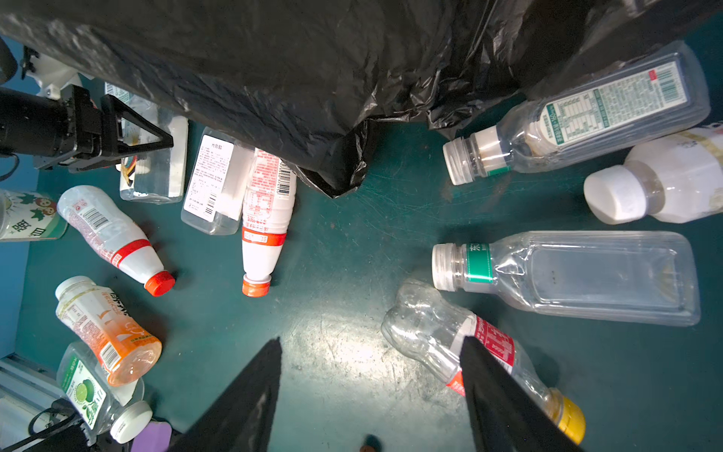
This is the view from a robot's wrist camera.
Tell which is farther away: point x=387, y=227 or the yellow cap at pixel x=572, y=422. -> Point x=387, y=227.
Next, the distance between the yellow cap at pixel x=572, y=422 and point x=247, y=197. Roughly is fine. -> 33 centimeters.
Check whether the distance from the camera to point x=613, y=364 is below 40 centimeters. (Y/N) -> Y.
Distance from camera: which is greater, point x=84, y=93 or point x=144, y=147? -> Point x=144, y=147.
